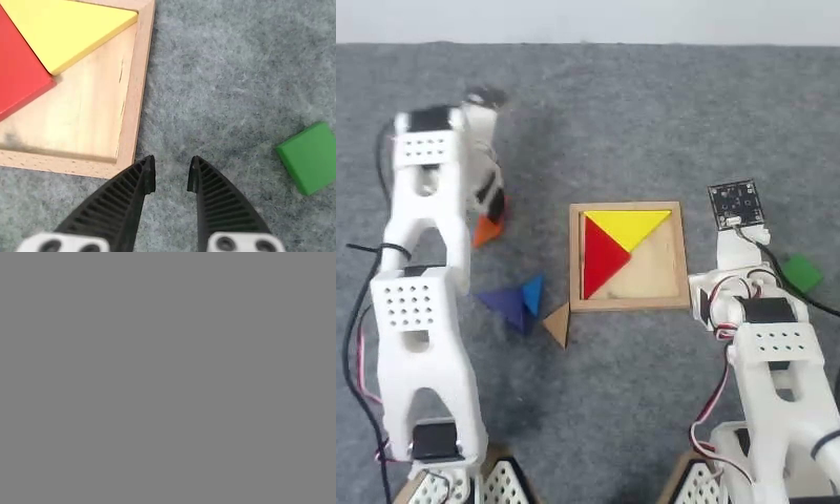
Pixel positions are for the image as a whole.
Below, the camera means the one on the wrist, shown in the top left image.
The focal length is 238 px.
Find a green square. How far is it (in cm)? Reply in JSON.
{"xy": [310, 156], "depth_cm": 15.8}
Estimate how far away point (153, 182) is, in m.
0.122
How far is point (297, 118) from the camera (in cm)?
16.8
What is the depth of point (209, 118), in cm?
16.7
